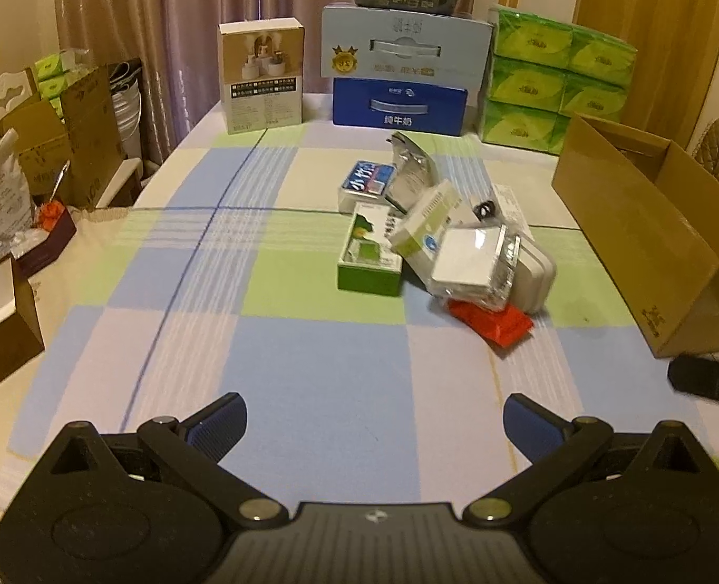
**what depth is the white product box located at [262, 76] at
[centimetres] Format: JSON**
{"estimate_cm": 54.7}

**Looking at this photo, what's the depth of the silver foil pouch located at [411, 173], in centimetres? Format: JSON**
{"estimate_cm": 41.3}

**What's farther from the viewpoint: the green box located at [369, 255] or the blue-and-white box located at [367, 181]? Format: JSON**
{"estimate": "blue-and-white box"}

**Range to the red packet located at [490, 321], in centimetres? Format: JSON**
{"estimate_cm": 31.4}

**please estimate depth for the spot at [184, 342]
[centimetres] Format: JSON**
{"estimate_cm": 30.8}

